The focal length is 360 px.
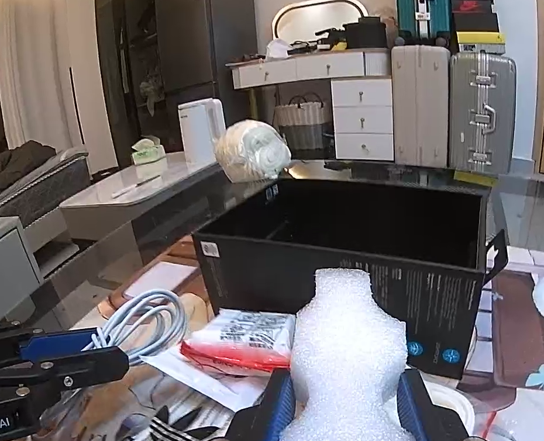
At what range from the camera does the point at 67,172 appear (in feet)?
5.72

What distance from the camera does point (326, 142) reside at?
2168 mm

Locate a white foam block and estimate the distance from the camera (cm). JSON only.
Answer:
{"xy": [348, 385], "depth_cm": 9.5}

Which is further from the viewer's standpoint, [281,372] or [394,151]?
[394,151]

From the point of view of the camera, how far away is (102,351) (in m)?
0.17

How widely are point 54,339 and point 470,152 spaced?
1.93m

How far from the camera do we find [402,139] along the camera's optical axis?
1.86 meters

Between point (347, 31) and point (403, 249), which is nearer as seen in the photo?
point (403, 249)

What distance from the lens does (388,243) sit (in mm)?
287

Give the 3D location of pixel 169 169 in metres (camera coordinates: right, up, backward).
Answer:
(-0.393, 0.202, -1.326)

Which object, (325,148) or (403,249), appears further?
(325,148)

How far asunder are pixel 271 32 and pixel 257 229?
2520 millimetres

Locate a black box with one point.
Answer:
(345, 261)

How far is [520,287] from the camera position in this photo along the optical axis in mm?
237

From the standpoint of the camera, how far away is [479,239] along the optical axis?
6.81 inches

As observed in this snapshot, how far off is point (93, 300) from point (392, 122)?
6.039 feet

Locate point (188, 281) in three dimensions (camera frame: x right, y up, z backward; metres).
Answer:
(-0.080, -0.054, -0.328)

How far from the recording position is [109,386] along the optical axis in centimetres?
21.4

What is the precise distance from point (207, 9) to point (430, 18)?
1343 millimetres
